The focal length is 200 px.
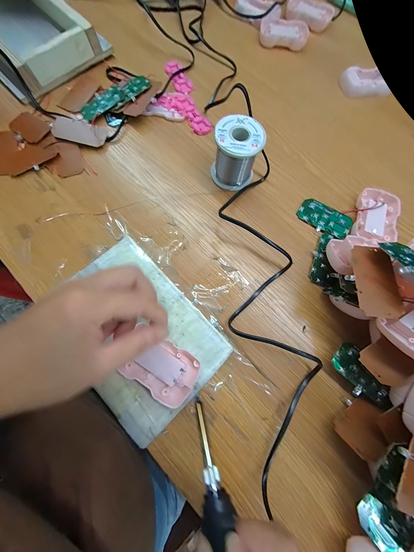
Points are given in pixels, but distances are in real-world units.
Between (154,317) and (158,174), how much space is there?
235 millimetres

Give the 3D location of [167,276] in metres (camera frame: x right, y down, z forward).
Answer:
(-0.051, 0.000, 0.250)

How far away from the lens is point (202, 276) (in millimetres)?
256

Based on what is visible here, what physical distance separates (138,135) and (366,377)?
0.46 metres

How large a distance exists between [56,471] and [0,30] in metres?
0.74

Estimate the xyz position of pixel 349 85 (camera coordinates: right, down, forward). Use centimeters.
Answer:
(25.0, -33.4, 34.3)

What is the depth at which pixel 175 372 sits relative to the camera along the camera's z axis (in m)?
0.21

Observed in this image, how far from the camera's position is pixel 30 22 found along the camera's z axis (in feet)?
1.25

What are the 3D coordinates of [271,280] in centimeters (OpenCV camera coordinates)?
(8.4, 0.6, 25.7)

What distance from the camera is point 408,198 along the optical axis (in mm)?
308

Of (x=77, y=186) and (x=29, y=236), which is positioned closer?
(x=29, y=236)

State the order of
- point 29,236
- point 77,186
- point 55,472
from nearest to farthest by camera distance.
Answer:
point 55,472, point 29,236, point 77,186

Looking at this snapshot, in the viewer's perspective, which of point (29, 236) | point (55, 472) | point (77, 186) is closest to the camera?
point (55, 472)

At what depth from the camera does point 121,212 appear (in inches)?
10.68

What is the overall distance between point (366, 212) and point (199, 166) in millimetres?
248

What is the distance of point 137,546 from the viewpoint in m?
0.21

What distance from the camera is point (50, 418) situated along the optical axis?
208 mm

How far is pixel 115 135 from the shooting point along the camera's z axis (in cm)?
30.5

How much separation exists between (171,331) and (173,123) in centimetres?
32.4

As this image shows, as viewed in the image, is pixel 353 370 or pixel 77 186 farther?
pixel 77 186

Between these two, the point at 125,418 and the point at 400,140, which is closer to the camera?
the point at 125,418

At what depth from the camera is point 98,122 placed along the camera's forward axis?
1.020ft

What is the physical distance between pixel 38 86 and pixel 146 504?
61.7 cm
